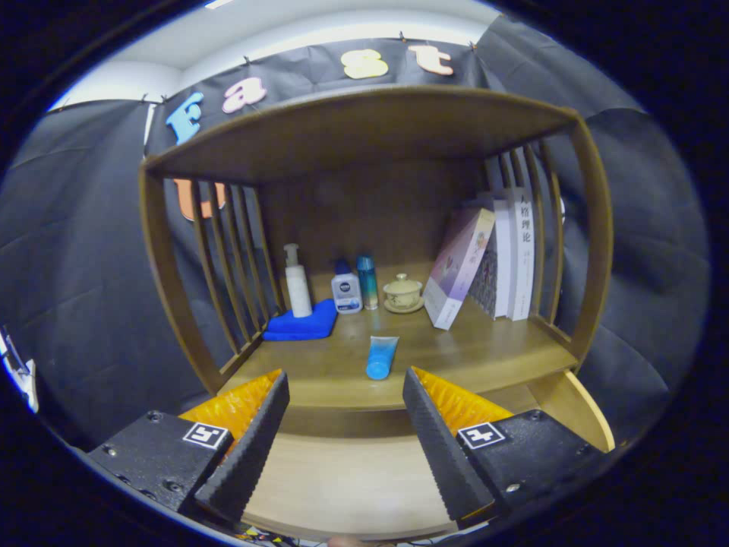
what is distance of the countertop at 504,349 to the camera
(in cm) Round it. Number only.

31

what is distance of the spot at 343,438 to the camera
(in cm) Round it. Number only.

30

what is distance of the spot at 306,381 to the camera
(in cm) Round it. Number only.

31

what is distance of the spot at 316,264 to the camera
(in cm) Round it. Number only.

56

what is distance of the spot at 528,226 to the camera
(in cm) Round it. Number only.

34

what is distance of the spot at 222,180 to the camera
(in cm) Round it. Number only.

37

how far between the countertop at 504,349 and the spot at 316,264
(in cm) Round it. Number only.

44

